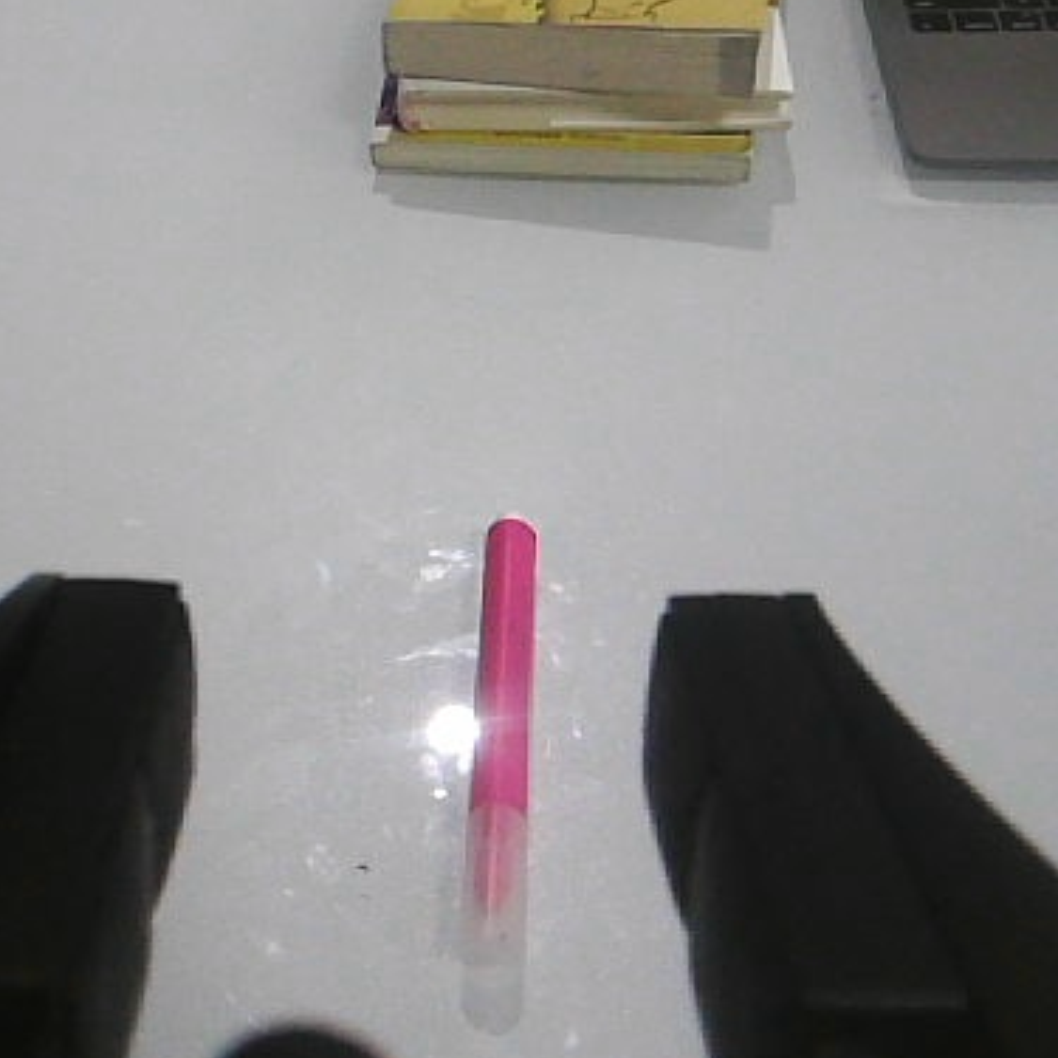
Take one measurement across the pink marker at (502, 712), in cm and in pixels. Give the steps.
True size ~ 12.5 cm
Opposite edges: (493, 963), (510, 518)
Size in pixels = sqrt((510 - 493)**2 + (963 - 518)**2) = 445 px
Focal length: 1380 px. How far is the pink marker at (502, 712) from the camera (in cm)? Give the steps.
Depth = focal length * true size / size in pixels = 1380 * 12.5 / 445 = 38.8 cm
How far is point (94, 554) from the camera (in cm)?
43.9
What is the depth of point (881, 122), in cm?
58.1
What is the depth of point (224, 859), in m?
0.367
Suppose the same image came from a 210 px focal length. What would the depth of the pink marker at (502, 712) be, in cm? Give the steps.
Depth = focal length * true size / size in pixels = 210 * 12.5 / 445 = 5.9 cm
